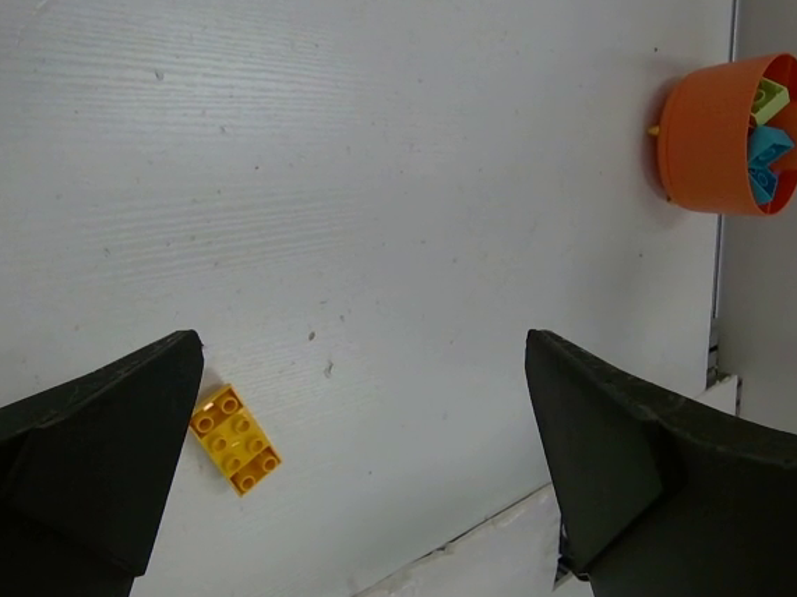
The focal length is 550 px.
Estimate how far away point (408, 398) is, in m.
0.408
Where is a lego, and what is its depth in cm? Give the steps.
Position in the image: (226, 428)
Opposite edges: (211, 456), (258, 423)
Size in the image = sqrt((258 - 211)^2 + (456 - 423)^2) = 57 px
Real size: about 3.1 cm
Depth = focal length * real size / size in the image = 550 * 3.1 / 57 = 29.9 cm
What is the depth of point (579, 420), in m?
0.111
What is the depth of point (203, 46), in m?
0.289
